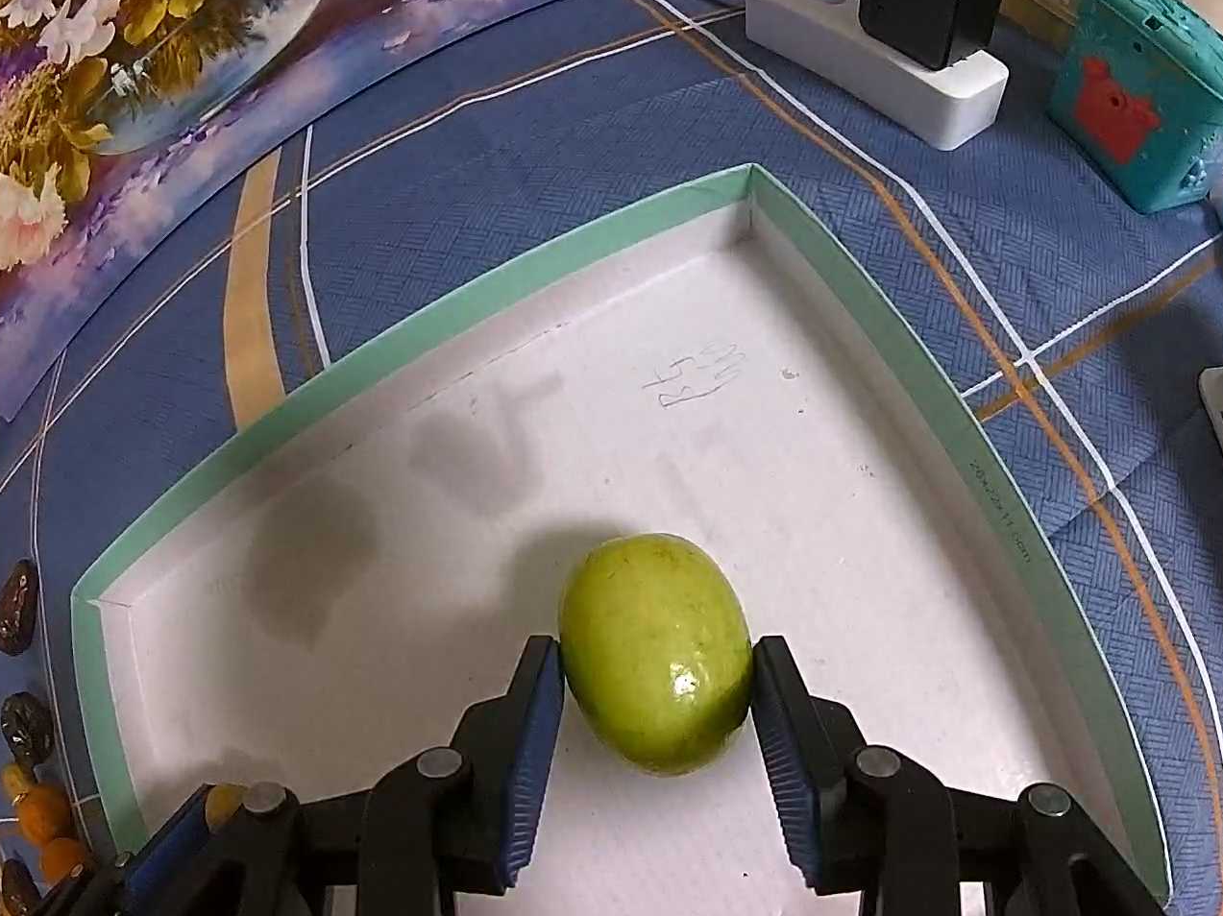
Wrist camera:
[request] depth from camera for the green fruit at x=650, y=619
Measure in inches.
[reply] approx. 4.1 inches
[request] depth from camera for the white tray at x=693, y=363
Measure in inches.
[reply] approx. 6.4 inches
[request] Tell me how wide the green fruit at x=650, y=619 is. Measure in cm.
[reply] approx. 3.6 centimetres
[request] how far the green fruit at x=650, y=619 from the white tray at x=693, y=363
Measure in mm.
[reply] approx. 84 millimetres
